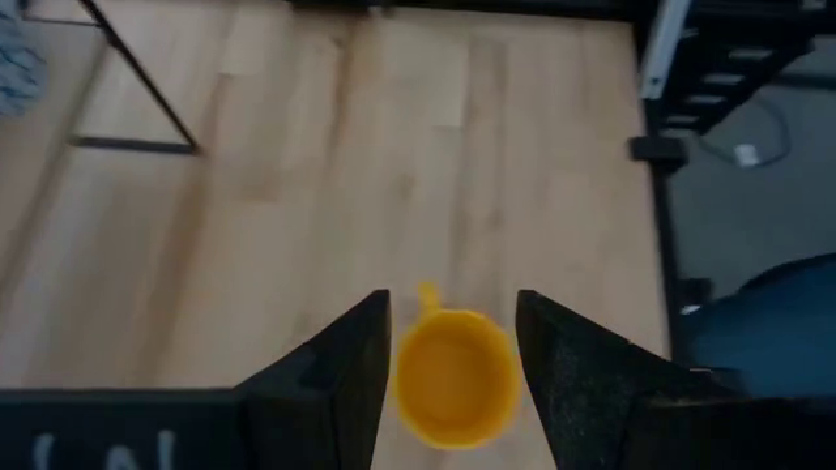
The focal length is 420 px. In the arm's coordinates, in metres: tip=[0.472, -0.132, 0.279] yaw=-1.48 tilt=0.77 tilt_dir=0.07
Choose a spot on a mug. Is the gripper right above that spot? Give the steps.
Mug: at (451, 376)
Where the gripper would land: (429, 389)
Gap right in the image ≈ 0.017 m
Gap up in the image ≈ 0.010 m
Image right, in the arm's axes = (cos(yaw), sin(yaw)) = (cos(-1.48), sin(-1.48)) = (0.091, -0.996)
Image up, in the arm's axes = (-sin(yaw), cos(yaw)) = (0.996, 0.091)
Move = gap right * image right + gap up * image up = 0.017 * (0.091, -0.996) + 0.010 * (0.996, 0.091) = (0.012, -0.016) m
New position = tip + move = (0.472, -0.132) + (0.012, -0.016) = (0.484, -0.148) m
Distance to move = sqrt(0.012^2 + (-0.016)^2) = 0.02000 m
Lined up (within 0.02 m)? 0.02000 >= 0.02, so no
